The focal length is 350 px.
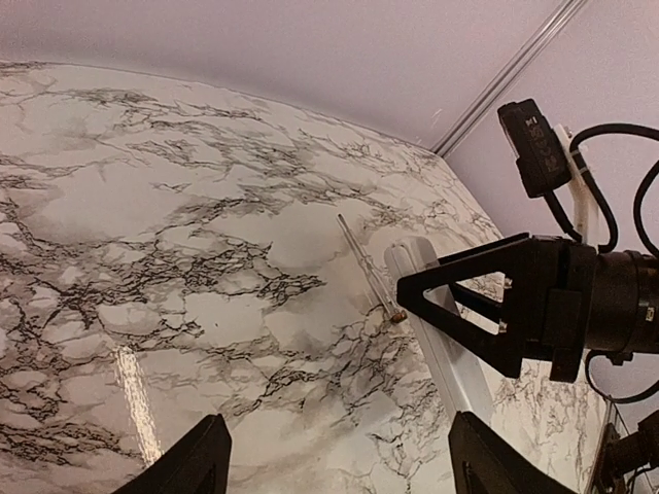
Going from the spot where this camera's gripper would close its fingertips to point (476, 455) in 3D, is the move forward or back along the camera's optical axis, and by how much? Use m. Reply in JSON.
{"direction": "back", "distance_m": 0.021}

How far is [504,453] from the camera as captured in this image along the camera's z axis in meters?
0.065

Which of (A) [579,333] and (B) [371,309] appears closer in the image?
(A) [579,333]

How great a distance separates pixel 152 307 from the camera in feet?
0.649

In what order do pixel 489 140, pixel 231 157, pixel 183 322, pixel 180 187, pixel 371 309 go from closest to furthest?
pixel 183 322 < pixel 180 187 < pixel 371 309 < pixel 231 157 < pixel 489 140

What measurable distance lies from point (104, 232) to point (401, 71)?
582mm

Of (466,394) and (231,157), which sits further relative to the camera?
(231,157)

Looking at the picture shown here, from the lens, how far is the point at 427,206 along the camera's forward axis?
1.800 ft

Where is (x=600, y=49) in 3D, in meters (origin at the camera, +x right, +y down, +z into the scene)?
(0.596, -0.460, 0.531)

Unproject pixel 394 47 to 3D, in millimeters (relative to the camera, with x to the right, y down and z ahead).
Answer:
(104, -365, 537)

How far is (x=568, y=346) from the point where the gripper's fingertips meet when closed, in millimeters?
109

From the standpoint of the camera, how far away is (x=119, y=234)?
0.213m

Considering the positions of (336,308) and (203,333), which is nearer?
(203,333)

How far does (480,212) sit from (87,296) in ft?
2.345

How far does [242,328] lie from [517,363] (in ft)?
0.561

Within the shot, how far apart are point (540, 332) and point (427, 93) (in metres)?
0.660

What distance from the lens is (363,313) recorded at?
1.000ft

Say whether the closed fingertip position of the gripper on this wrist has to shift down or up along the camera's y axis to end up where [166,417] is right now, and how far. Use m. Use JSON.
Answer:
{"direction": "down", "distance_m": 0.036}

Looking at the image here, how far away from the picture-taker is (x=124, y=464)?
0.430ft

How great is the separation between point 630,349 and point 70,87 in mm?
509

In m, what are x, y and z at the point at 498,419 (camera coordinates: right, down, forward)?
(0.172, 0.174, 0.312)

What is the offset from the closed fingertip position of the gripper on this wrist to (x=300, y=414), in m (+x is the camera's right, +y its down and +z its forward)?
(-0.024, 0.051, 0.116)

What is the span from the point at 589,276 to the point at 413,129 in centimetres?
69.2

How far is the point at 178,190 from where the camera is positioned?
0.889ft

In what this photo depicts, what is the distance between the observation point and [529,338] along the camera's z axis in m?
0.138

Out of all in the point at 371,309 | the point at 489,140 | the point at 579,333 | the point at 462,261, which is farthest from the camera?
the point at 489,140

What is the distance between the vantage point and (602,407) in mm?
501
